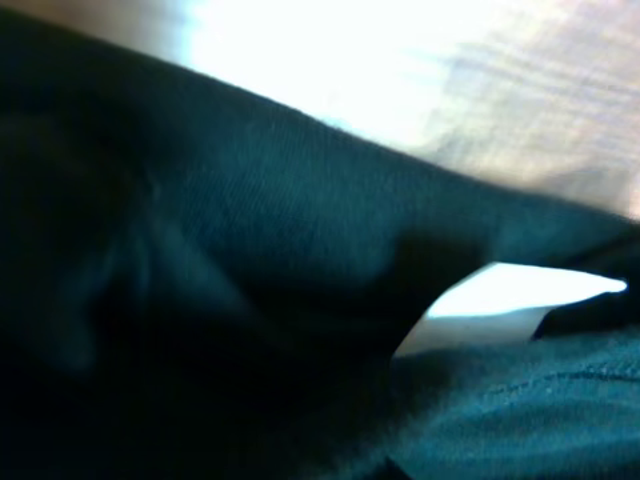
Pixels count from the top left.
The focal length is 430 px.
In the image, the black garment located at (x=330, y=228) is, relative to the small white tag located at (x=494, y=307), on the left.
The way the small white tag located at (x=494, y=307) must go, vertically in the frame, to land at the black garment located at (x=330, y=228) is up.
